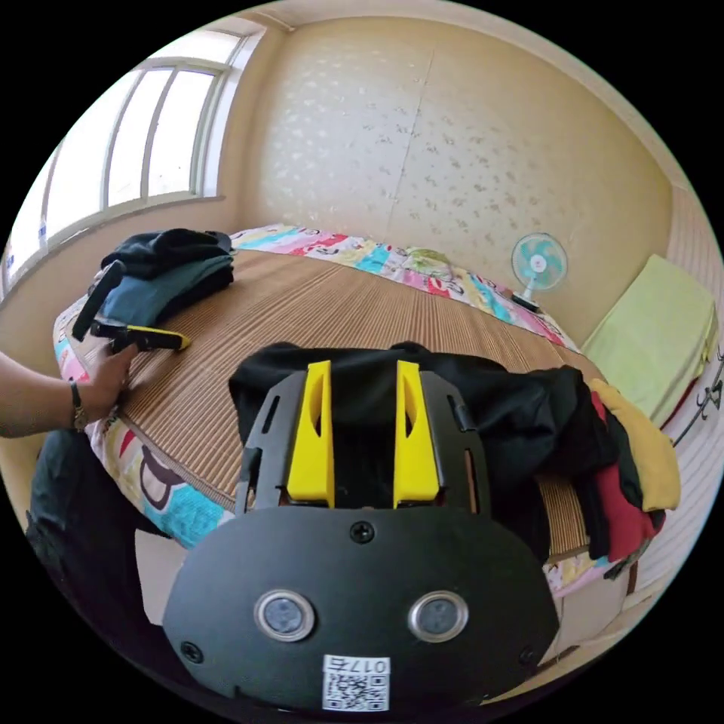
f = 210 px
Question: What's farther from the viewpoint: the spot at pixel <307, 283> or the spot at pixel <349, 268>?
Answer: The spot at pixel <349, 268>

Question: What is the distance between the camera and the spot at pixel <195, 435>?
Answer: About 19.5 centimeters

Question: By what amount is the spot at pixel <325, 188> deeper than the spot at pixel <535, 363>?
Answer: About 65.2 centimeters

